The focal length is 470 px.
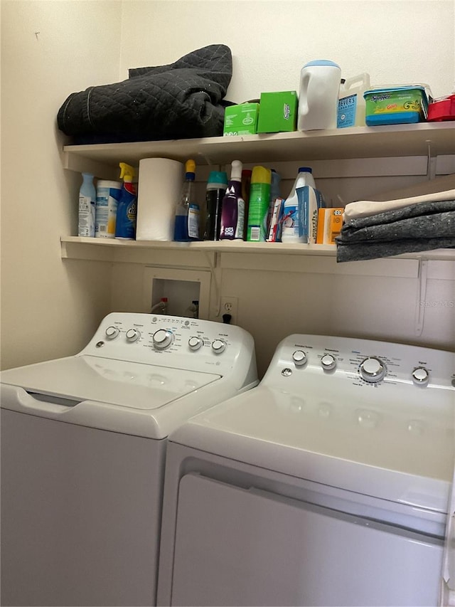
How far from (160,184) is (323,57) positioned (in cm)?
69

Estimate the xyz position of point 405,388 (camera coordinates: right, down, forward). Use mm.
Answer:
(468, 222, 1242)

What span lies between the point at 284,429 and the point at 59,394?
55cm

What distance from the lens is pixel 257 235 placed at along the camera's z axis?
4.58 ft

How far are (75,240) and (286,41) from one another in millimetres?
987

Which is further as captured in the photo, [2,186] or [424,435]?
[2,186]

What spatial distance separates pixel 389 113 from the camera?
3.89ft

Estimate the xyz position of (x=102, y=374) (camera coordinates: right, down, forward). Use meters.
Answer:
(-0.36, 0.20, 1.35)

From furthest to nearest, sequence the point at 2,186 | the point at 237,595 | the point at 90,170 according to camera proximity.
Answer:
the point at 90,170 → the point at 2,186 → the point at 237,595

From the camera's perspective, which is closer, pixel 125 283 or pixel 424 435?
pixel 424 435

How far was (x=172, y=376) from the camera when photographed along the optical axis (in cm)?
134

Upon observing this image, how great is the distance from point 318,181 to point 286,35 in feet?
1.69

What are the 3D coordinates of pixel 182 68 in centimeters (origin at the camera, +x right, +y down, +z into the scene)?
(-15, -77, 156)

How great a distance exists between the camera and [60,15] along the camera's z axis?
1.52 metres

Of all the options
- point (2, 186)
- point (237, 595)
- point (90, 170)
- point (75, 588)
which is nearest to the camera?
point (237, 595)

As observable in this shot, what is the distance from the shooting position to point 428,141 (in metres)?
1.28

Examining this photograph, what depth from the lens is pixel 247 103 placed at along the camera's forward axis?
139 cm

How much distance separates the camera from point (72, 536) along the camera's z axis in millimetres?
1047

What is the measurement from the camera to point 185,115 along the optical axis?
135 centimetres

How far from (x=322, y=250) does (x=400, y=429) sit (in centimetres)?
51

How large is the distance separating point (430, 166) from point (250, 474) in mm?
1056

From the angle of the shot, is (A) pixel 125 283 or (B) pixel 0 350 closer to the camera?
(B) pixel 0 350

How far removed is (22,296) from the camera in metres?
1.47
